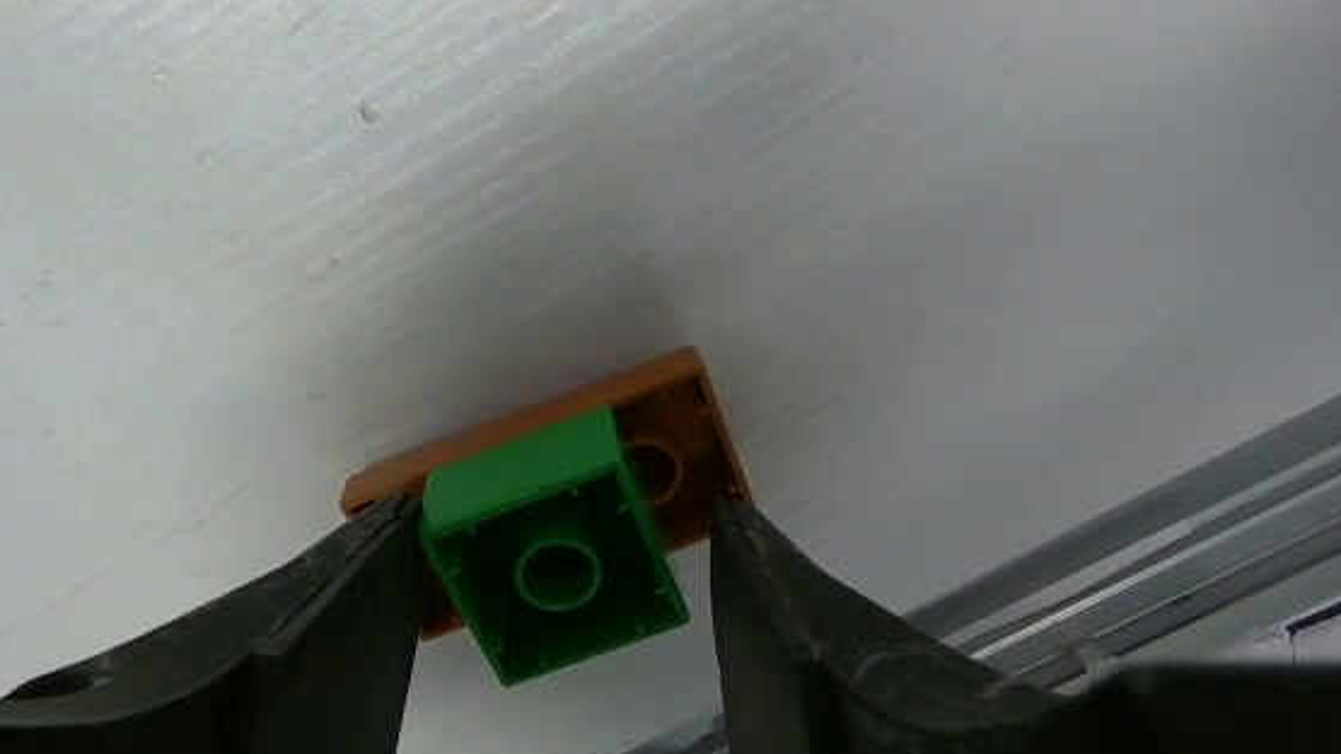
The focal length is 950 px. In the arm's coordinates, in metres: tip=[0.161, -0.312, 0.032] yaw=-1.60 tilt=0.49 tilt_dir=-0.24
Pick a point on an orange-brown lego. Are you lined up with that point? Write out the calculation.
Orange-brown lego: at (677, 441)
Spot straight below the gripper: (563, 519)
Offset right in the image ≈ 0.020 m
Offset up in the image ≈ 0.007 m
Image right, in the arm's axes = (cos(yaw), sin(yaw)) = (cos(-1.60), sin(-1.60)) = (-0.029, -1.000)
Image up, in the arm's axes = (-sin(yaw), cos(yaw)) = (1.000, -0.029)
Move = offset right × image right + offset up × image up = 0.020 × (-0.029, -1.000) + 0.007 × (1.000, -0.029) = (0.006, -0.020) m
Target = tip + move = (0.161, -0.312) + (0.006, -0.020) = (0.167, -0.332) m
Distance to move = √(0.006² + (-0.020)²) = 0.021 m
Lined up (within 0.02 m)? 0.021 ≥ 0.02, so no
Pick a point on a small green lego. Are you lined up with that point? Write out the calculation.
Small green lego: at (544, 547)
Spot straight below the gripper: (563, 519)
Offset right in the image ≈ -0.004 m
Offset up in the image ≈ -0.003 m
Image right, in the arm's axes = (cos(yaw), sin(yaw)) = (cos(-1.60), sin(-1.60)) = (-0.029, -1.000)
Image up, in the arm's axes = (-sin(yaw), cos(yaw)) = (1.000, -0.029)
Move = offset right × image right + offset up × image up = -0.004 × (-0.029, -1.000) + (-0.003) × (1.000, -0.029) = (-0.003, 0.004) m
Target = tip + move = (0.161, -0.312) + (-0.003, 0.004) = (0.158, -0.308) m
Distance to move = √((-0.003)² + 0.004²) = 0.005 m
Lined up (within 0.02 m)? 0.005 < 0.02, so yes
